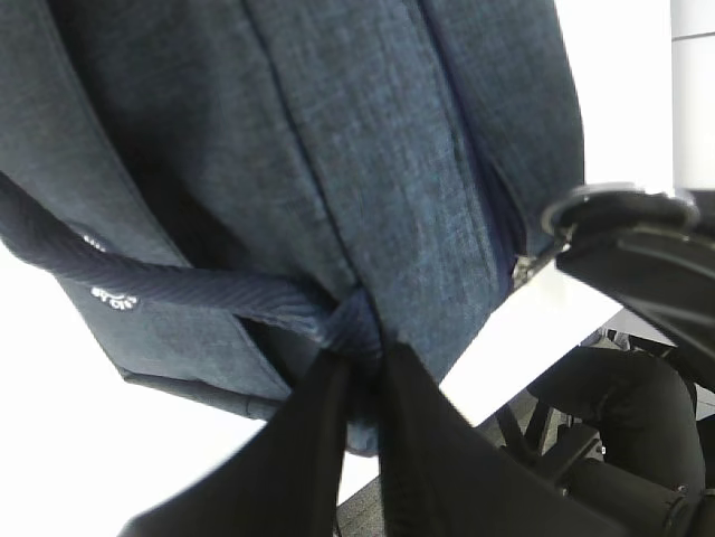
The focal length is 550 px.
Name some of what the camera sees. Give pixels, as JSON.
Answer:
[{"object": "navy handle strap", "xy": [169, 285]}]

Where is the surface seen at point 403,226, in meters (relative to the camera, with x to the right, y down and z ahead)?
(0.009, -0.005, 0.114)

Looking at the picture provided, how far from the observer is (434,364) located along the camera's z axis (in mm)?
133

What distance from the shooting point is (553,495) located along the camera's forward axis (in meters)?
0.067

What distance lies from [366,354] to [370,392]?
0.036 feet

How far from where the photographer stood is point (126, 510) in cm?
25.0

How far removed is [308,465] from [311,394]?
0.073 ft

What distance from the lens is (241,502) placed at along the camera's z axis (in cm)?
6.3

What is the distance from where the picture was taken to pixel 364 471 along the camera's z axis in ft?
1.181

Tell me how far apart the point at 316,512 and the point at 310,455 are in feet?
0.043

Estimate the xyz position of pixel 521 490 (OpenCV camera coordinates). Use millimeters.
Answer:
(20, 29, 68)

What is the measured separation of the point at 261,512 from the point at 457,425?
36mm

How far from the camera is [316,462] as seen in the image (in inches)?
2.96

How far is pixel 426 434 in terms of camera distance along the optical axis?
83mm

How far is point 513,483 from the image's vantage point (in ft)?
0.229
